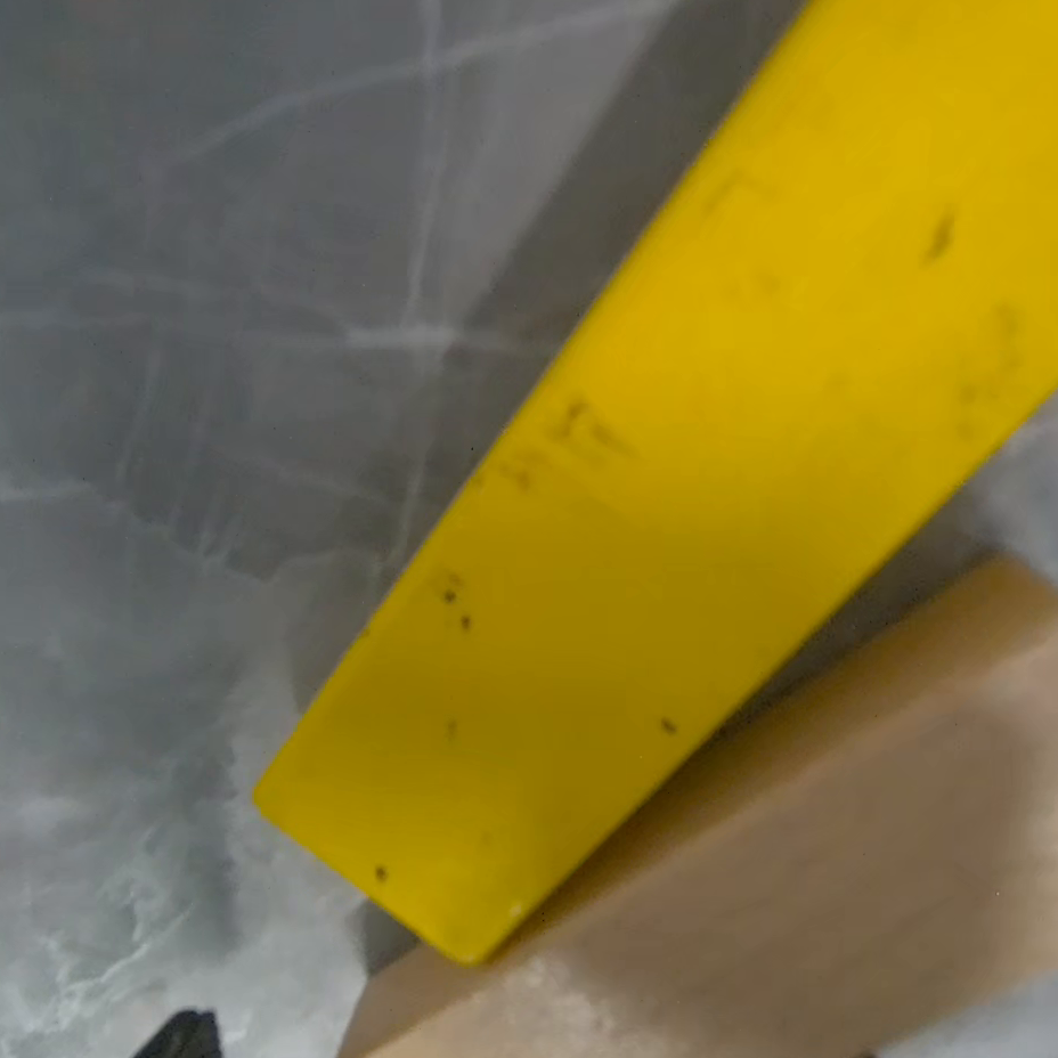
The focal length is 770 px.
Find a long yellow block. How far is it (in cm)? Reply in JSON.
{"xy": [1002, 125], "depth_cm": 5.2}
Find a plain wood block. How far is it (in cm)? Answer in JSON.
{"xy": [957, 819], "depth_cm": 6.9}
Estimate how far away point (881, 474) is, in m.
0.06
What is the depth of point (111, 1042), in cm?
11.7
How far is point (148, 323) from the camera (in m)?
0.08
